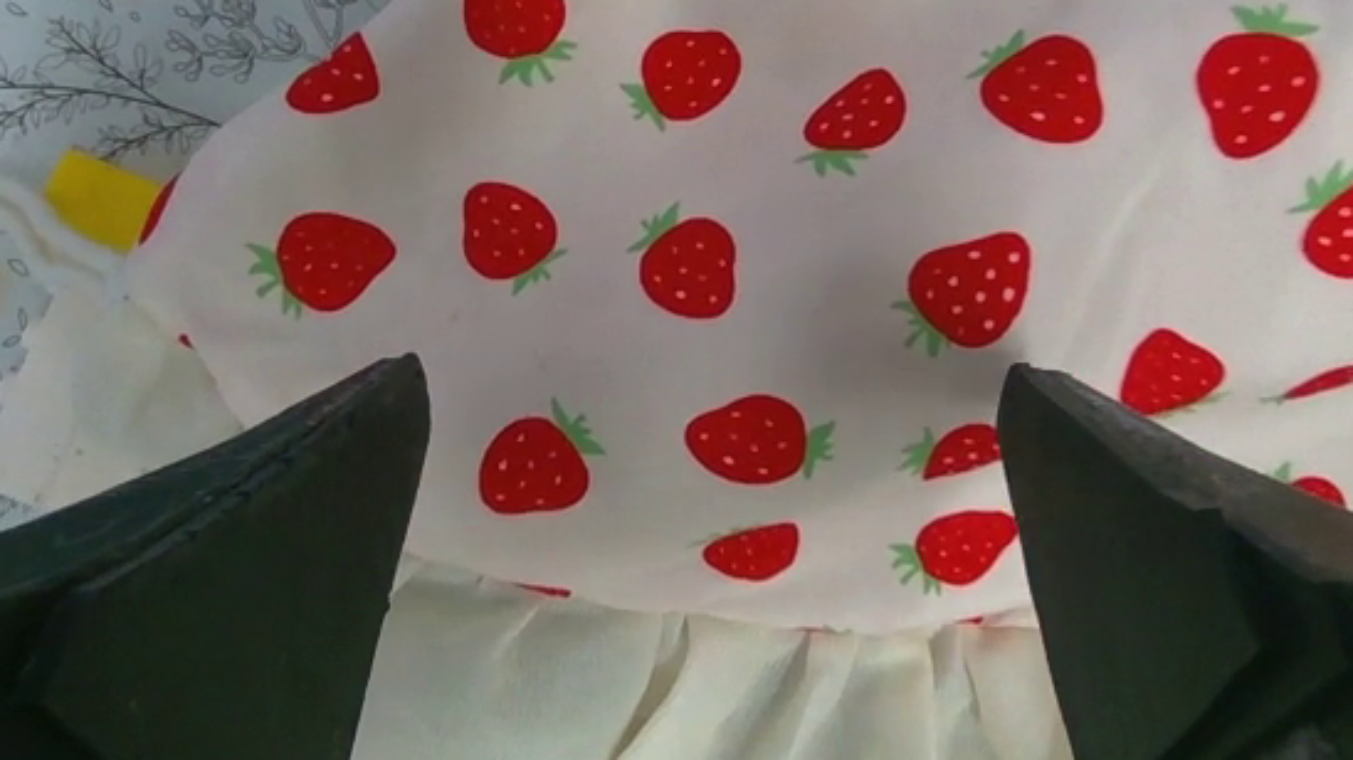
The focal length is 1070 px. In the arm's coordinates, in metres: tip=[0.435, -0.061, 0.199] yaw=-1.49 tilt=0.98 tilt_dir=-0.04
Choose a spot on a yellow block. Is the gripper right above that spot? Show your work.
Yellow block: pixel (102, 198)
Spot straight below the gripper: (696, 390)
Error right in the image ~ -0.142 m
Error up in the image ~ 0.049 m
Image right, in the arm's axes = (cos(yaw), sin(yaw)) = (cos(-1.49), sin(-1.49)) = (0.081, -0.997)
Image up, in the arm's axes = (-sin(yaw), cos(yaw)) = (0.997, 0.081)
Move = error right * image right + error up * image up = -0.142 * (0.081, -0.997) + 0.049 * (0.997, 0.081) = (0.037, 0.146) m
Target = tip + move = (0.435, -0.061) + (0.037, 0.146) = (0.472, 0.085) m
Distance to move = sqrt(0.037**2 + 0.146**2) = 0.151 m
Lined up (within 0.02 m)? 0.151 >= 0.02, so no
